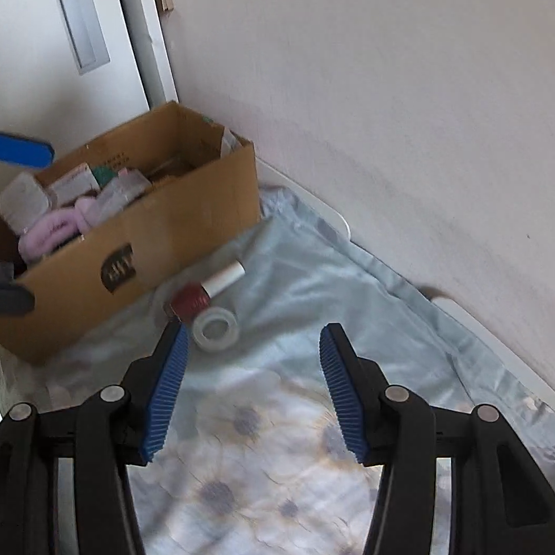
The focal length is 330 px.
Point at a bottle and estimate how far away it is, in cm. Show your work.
Location: (192, 300)
Opposite edges: (174, 315), (237, 261)
Size in pixels = √((237 - 174)² + (315 - 261)²) = 83 px
Real size ≈ 9.2 cm
Depth = focal length × real size / size in pixels = 330 × 9.2 / 83 = 36.6 cm
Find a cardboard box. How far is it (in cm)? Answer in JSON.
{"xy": [189, 214], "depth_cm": 33.6}
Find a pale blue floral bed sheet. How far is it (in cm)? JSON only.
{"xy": [253, 483], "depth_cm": 23.5}
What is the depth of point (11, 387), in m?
0.286
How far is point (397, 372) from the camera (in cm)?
28.8
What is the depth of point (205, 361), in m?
0.310
